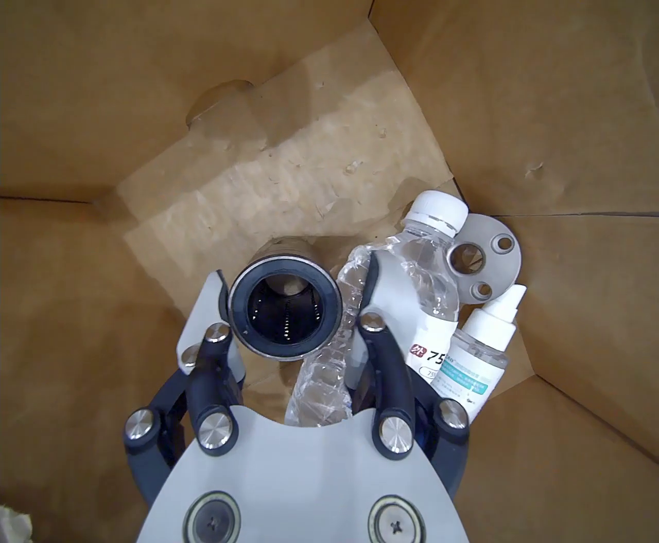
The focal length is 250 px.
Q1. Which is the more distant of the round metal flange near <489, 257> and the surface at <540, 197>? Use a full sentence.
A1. Ranking the round metal flange near <489, 257> and the surface at <540, 197> by depth, the farther comes out as the round metal flange near <489, 257>.

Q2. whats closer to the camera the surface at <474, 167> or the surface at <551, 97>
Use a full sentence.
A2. In the depth comparison of the surface at <474, 167> and the surface at <551, 97>, the closer one is the surface at <551, 97>.

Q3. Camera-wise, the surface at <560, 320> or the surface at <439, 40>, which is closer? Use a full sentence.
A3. Between the surface at <560, 320> and the surface at <439, 40>, the one more in the foreground is the surface at <439, 40>.

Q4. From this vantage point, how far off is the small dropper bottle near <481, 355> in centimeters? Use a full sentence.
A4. The range from the camera to the small dropper bottle near <481, 355> is 15.1 cm.

